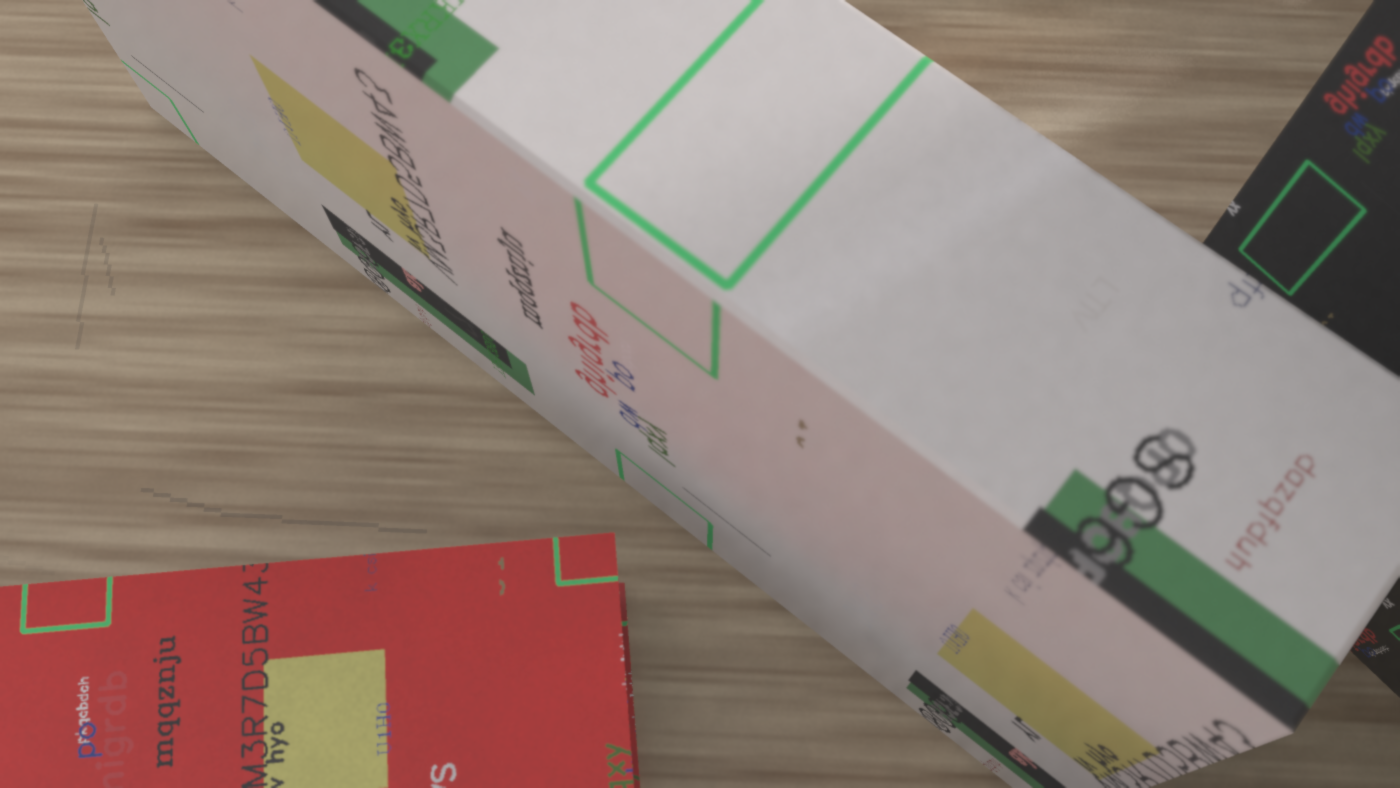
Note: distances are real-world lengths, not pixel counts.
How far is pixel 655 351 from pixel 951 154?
4.3cm

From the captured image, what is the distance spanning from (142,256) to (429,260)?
0.231 ft

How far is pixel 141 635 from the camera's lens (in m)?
0.212

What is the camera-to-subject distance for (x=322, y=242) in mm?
266

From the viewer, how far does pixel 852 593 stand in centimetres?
20.9

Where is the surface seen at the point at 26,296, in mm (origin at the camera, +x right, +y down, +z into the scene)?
(-113, -16, 263)

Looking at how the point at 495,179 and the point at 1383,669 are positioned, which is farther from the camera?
the point at 1383,669

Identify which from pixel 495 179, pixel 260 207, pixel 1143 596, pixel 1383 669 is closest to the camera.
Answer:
pixel 1143 596

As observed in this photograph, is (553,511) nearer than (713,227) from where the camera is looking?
No

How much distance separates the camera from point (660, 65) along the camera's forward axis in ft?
0.534

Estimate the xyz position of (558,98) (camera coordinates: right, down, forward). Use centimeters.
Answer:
(-1.5, -3.0, 16.1)

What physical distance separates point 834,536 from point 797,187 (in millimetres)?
52

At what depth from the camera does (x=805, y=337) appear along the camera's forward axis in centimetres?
15.2

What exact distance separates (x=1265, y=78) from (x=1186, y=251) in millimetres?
139

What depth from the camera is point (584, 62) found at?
0.534 ft

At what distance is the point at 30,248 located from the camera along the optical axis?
0.266 metres

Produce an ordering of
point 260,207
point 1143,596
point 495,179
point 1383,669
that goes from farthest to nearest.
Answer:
point 260,207 → point 1383,669 → point 495,179 → point 1143,596

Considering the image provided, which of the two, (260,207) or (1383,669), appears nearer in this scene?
(1383,669)

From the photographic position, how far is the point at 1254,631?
14.3 centimetres

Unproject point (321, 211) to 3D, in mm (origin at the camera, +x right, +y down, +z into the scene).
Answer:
(-60, -29, 246)

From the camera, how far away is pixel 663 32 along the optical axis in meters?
0.164

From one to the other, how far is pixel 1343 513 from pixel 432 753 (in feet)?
0.388

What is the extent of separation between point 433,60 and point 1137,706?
10.0 centimetres
